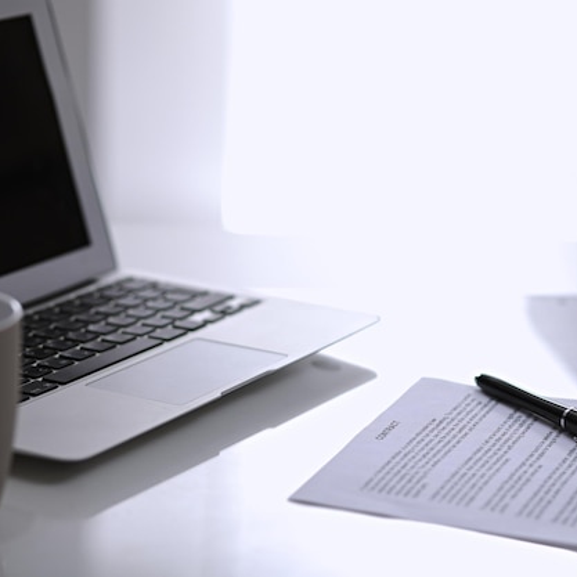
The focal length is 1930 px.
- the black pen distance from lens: 1.23 metres.
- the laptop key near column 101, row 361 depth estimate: 1.29 metres.
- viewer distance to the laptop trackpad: 1.29 metres.
